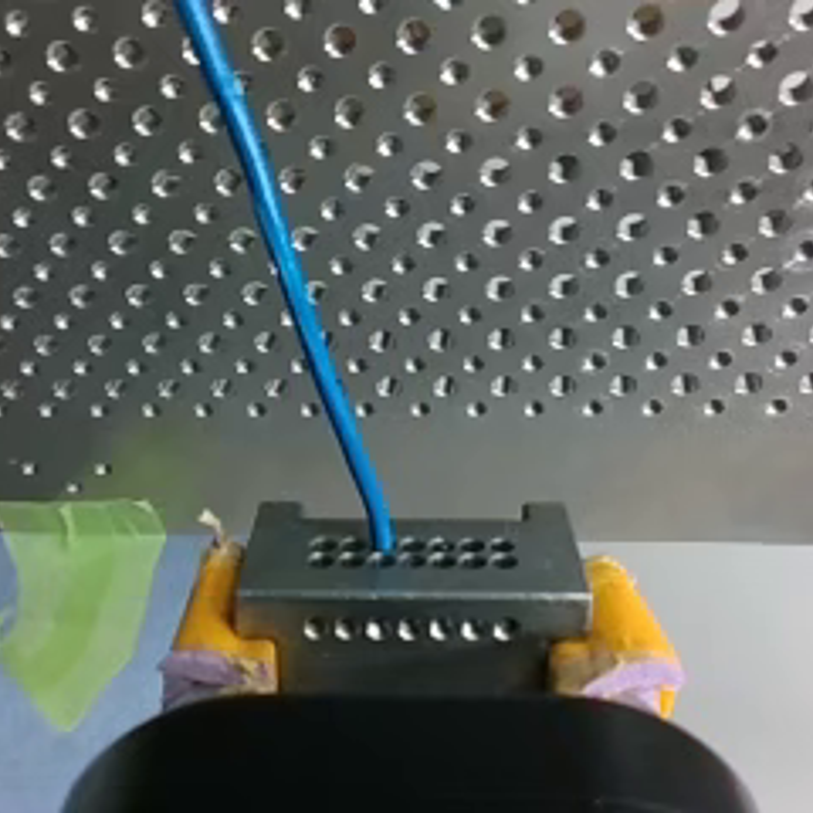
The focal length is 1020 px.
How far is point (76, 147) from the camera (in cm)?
30.5
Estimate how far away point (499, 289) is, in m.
0.325
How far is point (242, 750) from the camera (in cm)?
7.9
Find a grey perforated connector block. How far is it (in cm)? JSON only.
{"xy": [435, 618], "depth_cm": 11.6}
